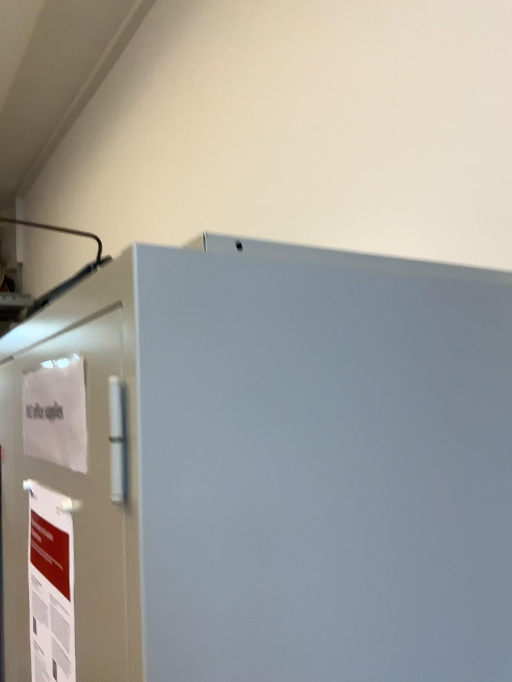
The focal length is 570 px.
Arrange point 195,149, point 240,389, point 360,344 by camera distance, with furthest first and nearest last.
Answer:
1. point 195,149
2. point 360,344
3. point 240,389

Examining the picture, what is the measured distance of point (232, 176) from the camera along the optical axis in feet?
4.44

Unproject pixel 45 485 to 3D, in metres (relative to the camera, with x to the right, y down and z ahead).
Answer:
(-0.23, 0.17, 0.64)

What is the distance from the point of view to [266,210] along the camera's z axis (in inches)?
48.4

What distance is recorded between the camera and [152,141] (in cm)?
177

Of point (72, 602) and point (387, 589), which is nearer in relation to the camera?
point (387, 589)

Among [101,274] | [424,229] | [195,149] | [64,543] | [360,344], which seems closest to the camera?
[101,274]

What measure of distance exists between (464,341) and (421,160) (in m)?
0.37

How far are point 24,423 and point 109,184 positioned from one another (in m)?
1.58

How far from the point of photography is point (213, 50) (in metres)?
1.44

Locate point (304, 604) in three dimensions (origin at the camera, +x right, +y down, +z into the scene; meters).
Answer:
(0.04, 0.22, 0.46)

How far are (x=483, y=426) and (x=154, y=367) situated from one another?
0.37 metres

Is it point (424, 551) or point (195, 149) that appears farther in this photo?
point (195, 149)

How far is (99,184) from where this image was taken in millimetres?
2221

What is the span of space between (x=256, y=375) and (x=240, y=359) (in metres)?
0.02

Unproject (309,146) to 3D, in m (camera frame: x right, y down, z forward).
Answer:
(0.10, -0.36, 1.10)

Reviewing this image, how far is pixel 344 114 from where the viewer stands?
101 cm

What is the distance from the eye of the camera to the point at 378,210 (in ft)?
3.09

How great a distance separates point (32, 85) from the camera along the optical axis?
7.59 feet

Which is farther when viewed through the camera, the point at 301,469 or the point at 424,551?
the point at 424,551

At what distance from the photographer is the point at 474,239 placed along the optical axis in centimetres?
79

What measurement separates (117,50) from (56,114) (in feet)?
2.11

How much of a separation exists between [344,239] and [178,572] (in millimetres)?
718
